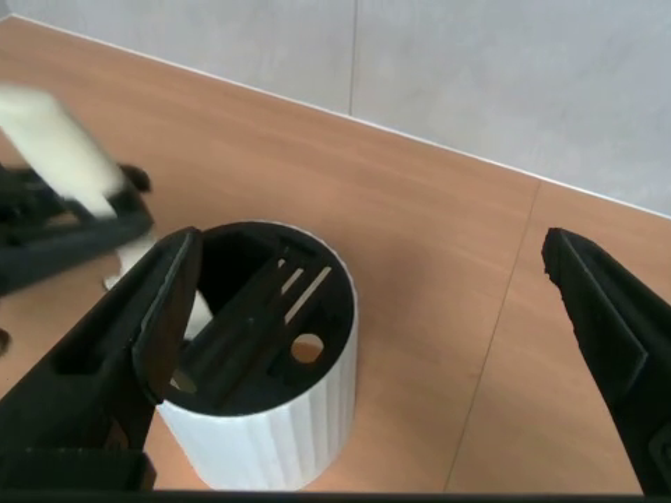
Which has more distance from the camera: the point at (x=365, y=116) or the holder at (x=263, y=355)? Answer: the point at (x=365, y=116)
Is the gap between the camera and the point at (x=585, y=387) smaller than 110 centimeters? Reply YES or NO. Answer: YES
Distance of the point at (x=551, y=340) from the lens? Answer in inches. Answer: 19.9 inches
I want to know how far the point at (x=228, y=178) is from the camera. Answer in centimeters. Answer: 68.0 centimeters
